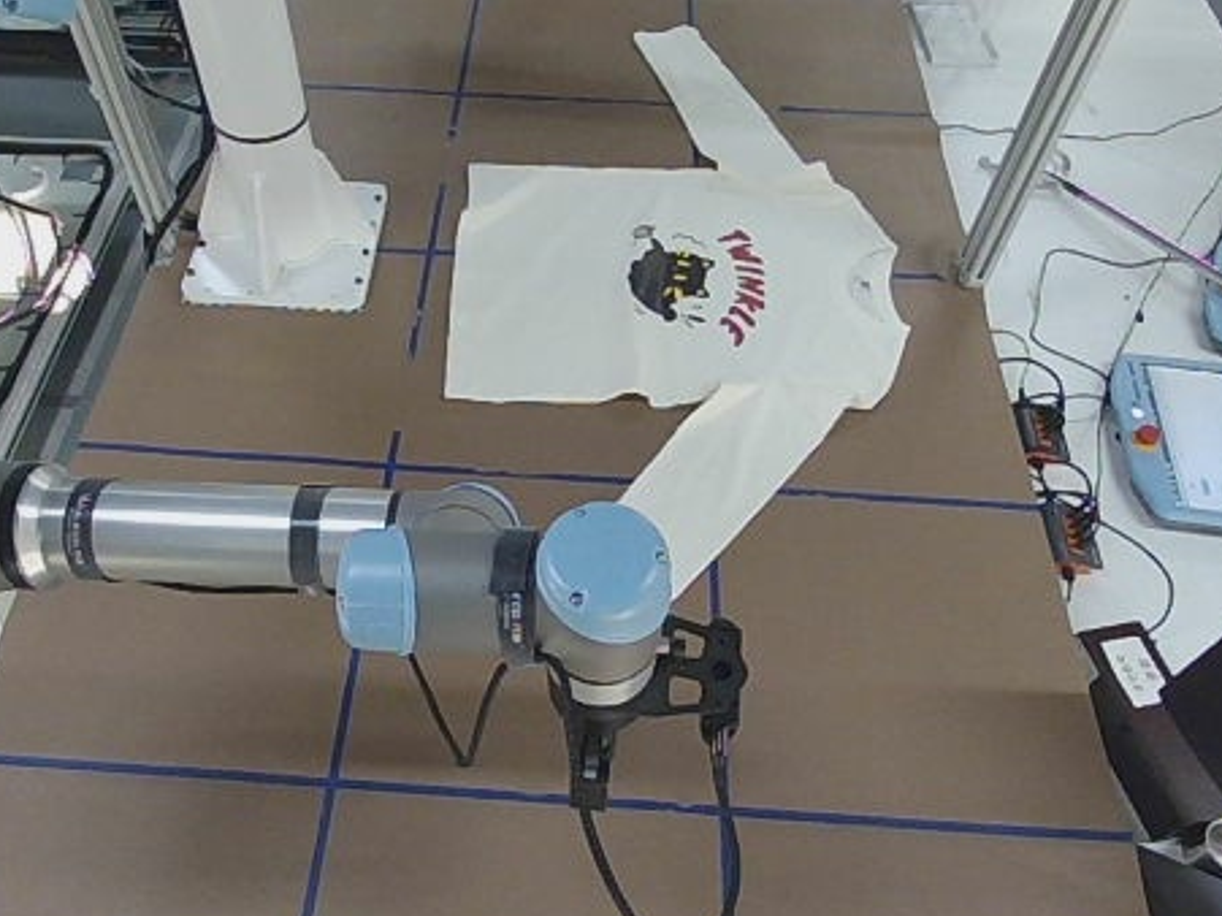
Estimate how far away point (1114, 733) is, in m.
1.084
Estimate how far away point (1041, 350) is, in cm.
150.3
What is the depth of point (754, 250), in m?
1.483
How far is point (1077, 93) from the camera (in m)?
1.170
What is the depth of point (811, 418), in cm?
129.2
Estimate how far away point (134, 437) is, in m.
1.269
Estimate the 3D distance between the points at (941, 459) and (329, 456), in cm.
77.1
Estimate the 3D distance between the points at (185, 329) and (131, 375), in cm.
10.4
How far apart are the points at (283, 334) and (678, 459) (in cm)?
57.1
